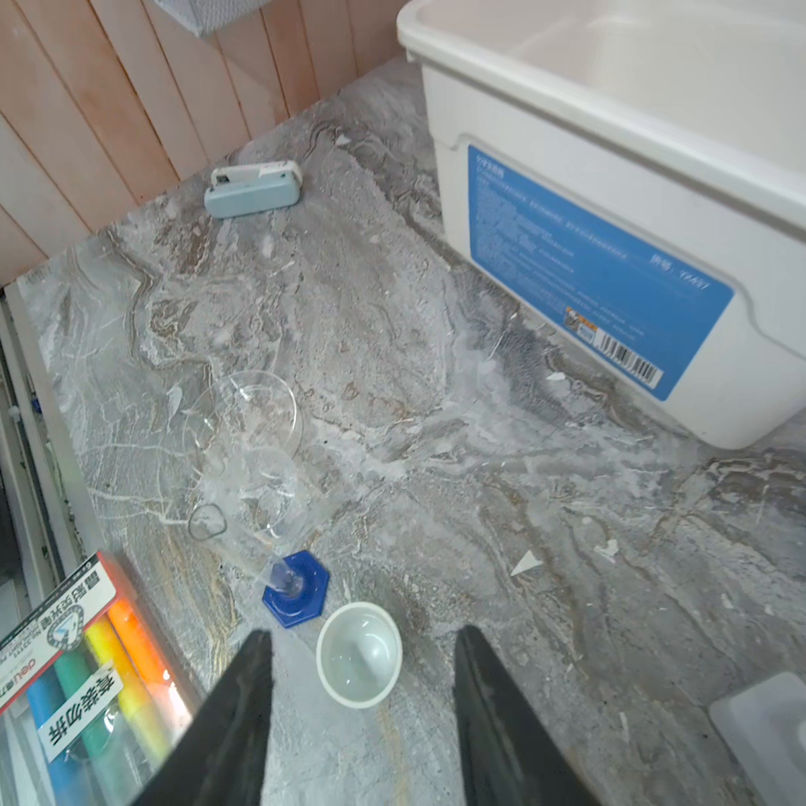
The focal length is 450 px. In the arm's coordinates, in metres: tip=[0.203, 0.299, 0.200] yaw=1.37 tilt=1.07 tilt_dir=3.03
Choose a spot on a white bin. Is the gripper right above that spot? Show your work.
White bin: pixel (744, 183)
Spot straight below the gripper: (418, 694)
Gap right in the image ≈ 0.145 m
Gap up in the image ≈ 0.143 m
Image right, in the arm's axes = (cos(yaw), sin(yaw)) = (cos(1.37), sin(1.37)) = (0.199, 0.980)
Image up, in the arm's axes = (-sin(yaw), cos(yaw)) = (-0.980, 0.199)
Move = gap right × image right + gap up × image up = 0.145 × (0.199, 0.980) + 0.143 × (-0.980, 0.199) = (-0.111, 0.171) m
Target = tip + move = (0.203, 0.299) + (-0.111, 0.171) = (0.092, 0.470) m
Length of the move = √((-0.111)² + 0.171²) = 0.204 m
Lined up (within 0.02 m)? 0.204 ≥ 0.02, so no
